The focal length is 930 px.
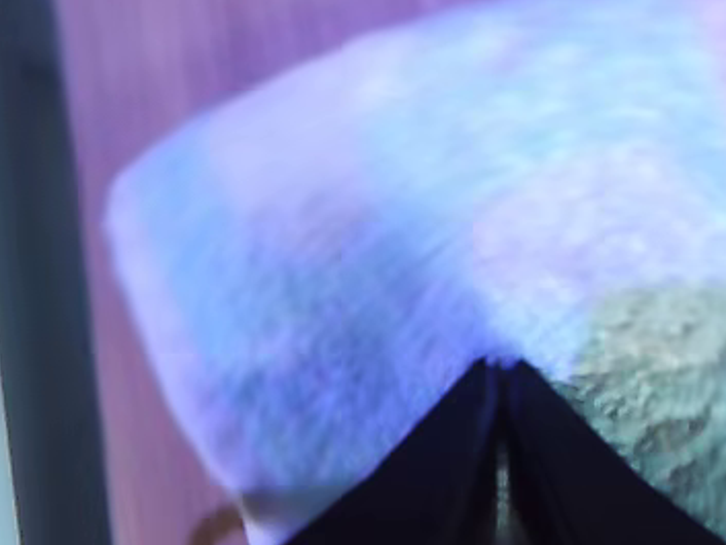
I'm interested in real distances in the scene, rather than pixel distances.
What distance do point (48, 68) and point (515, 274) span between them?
8.6cm

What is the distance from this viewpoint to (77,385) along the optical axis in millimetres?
162

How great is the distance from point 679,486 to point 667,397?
0.011 meters

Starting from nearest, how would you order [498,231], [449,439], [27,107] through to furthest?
[449,439], [498,231], [27,107]

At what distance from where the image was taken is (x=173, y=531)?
153 millimetres

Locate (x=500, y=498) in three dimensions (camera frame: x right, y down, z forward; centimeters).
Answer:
(1.8, 2.9, 12.2)

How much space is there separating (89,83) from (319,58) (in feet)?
0.129

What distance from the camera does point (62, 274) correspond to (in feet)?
0.530

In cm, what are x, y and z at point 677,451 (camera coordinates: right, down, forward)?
(4.1, 2.4, 12.0)

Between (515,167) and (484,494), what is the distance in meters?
0.045

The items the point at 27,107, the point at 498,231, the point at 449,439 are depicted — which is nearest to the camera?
the point at 449,439

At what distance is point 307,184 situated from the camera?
138mm

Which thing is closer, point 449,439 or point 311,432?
point 449,439

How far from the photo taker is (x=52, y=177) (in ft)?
0.528

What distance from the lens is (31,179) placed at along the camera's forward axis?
0.535 feet

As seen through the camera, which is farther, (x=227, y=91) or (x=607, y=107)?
(x=227, y=91)

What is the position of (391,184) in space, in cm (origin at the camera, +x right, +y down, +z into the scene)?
(0.4, -1.3, 13.4)

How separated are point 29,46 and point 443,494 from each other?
0.110 metres

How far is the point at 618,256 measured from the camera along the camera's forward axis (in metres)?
0.123

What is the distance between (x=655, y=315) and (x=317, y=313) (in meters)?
0.048

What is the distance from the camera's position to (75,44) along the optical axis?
155 mm

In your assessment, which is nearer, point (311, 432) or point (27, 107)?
point (311, 432)

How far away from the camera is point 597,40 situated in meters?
0.125
